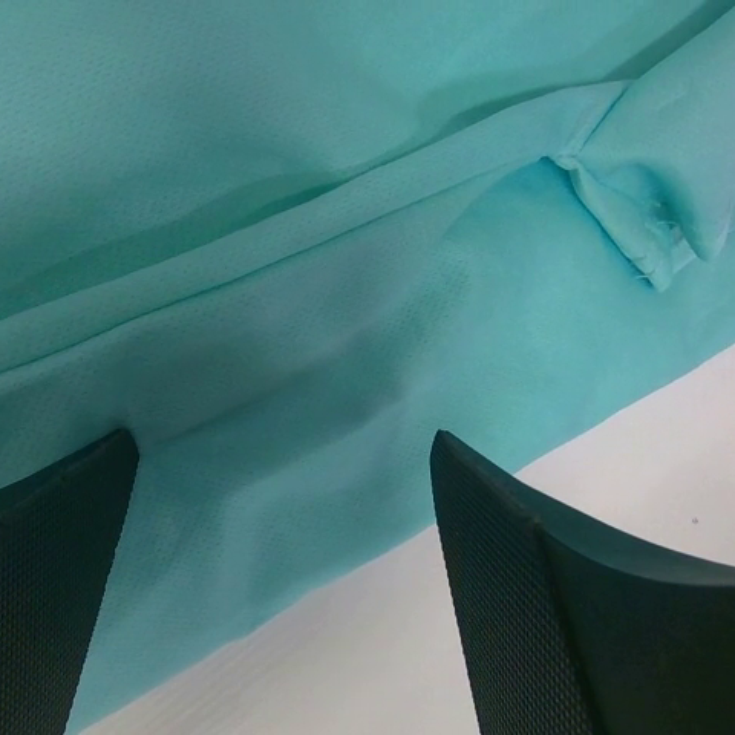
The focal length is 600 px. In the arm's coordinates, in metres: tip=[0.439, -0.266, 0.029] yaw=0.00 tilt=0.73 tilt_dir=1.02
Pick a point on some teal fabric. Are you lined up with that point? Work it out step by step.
Teal fabric: at (282, 238)
Spot straight below the gripper: (258, 422)
Error right in the image ≈ 0.004 m
Error up in the image ≈ 0.049 m
Image right, in the arm's axes = (cos(yaw), sin(yaw)) = (cos(0.00), sin(0.00)) = (1.000, 0.000)
Image up, in the arm's axes = (-sin(yaw), cos(yaw)) = (0.000, 1.000)
Move = error right × image right + error up × image up = 0.004 × (1.000, 0.000) + 0.049 × (0.000, 1.000) = (0.004, 0.049) m
Target = tip + move = (0.439, -0.266) + (0.004, 0.049) = (0.443, -0.217) m
Length of the move = √(0.004² + 0.049²) = 0.049 m
Lined up (within 0.02 m)? 0.049 ≥ 0.02, so no
